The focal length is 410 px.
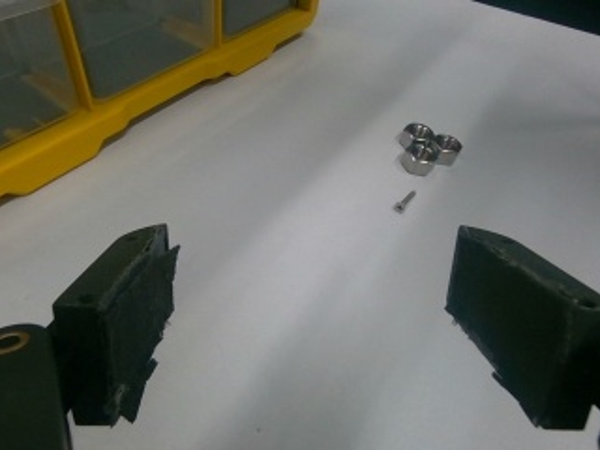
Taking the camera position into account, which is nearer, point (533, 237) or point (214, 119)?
point (533, 237)

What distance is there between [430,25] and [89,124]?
396 millimetres

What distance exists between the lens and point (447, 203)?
0.274m

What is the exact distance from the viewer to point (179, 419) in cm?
16.4

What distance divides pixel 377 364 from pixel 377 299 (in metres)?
0.036

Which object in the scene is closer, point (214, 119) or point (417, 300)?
point (417, 300)

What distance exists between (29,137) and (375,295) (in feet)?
0.706

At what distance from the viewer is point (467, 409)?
18.4 cm

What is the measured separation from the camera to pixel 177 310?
0.197 meters

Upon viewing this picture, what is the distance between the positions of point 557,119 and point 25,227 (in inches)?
16.35

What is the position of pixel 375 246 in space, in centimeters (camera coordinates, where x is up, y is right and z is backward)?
(-1.3, 4.4, -24.2)

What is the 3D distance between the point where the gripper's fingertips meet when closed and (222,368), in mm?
96

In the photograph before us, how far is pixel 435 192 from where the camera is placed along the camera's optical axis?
280mm

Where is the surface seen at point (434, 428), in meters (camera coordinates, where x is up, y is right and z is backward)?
(-0.087, 0.057, -0.176)

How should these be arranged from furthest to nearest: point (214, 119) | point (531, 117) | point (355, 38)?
point (355, 38) → point (531, 117) → point (214, 119)

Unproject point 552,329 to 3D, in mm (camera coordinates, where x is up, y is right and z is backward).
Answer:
(-18, 43, -71)

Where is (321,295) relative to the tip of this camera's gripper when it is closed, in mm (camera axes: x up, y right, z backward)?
(-29, 8, -100)

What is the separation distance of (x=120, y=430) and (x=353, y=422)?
96 millimetres

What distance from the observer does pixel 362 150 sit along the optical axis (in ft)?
0.985

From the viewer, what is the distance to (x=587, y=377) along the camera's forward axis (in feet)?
0.230

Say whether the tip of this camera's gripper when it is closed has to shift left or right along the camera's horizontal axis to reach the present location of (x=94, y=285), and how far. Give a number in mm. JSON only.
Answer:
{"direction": "left", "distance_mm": 37}

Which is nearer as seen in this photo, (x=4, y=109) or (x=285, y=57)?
(x=4, y=109)

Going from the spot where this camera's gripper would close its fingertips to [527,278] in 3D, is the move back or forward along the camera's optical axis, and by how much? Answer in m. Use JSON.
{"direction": "back", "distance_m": 0.037}

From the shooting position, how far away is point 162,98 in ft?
0.949

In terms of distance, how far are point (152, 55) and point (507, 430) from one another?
29.5cm

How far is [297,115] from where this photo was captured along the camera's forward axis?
0.320m

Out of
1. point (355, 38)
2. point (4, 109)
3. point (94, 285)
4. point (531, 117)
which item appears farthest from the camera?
point (355, 38)
